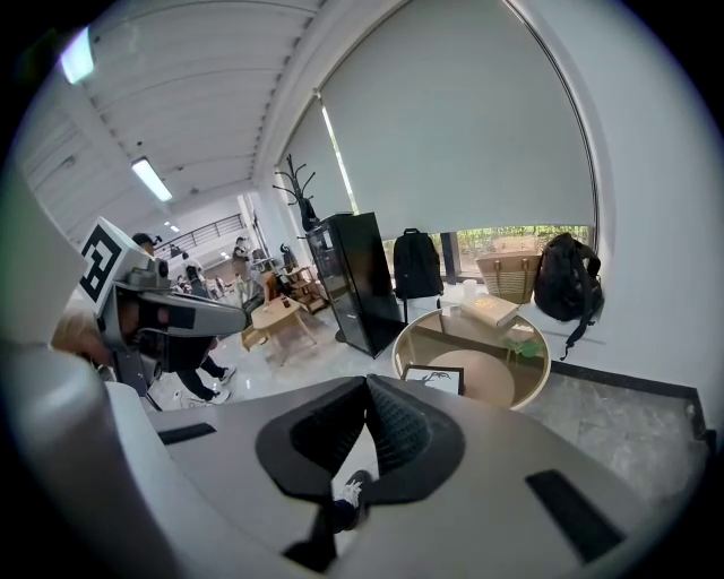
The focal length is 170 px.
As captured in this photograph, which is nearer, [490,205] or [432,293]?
[490,205]

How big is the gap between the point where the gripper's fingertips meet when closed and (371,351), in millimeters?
1308

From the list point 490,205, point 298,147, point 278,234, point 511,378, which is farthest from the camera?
point 278,234

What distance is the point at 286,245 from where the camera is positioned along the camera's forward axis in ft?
11.364

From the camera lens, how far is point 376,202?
1.419 metres

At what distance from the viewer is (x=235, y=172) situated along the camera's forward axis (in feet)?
8.867

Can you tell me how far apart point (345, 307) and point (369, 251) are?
0.458 m

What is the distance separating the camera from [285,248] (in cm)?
351.2

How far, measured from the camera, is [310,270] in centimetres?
291.6

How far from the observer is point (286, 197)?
2.689 metres

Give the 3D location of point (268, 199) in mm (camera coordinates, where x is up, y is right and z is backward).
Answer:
(2043, -2095, -3193)

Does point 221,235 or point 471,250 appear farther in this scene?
point 221,235

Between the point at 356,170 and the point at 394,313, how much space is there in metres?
1.370

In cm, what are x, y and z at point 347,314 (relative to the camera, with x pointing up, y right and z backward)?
(-17.5, -13.3, -135.0)

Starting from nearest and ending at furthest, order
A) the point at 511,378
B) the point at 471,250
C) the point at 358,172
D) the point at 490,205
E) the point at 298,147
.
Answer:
the point at 511,378 < the point at 490,205 < the point at 471,250 < the point at 358,172 < the point at 298,147

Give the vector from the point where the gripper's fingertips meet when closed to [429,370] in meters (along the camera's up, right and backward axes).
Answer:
(-0.218, 0.233, -0.443)

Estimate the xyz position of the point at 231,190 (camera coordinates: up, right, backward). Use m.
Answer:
(2.404, -3.121, -3.065)

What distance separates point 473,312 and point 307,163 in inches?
98.51

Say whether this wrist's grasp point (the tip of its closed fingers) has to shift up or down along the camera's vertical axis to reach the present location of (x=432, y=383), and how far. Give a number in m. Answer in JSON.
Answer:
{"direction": "down", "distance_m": 0.242}

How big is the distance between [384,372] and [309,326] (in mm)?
1498

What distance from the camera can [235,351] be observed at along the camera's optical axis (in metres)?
2.300

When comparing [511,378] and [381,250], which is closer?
[511,378]

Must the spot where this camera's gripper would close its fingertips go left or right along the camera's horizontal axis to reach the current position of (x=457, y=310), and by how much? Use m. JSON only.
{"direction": "right", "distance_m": 0.498}

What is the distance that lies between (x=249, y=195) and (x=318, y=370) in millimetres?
4761

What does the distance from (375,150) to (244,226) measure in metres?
4.650

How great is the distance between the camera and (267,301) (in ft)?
7.955

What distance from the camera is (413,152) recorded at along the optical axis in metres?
0.964
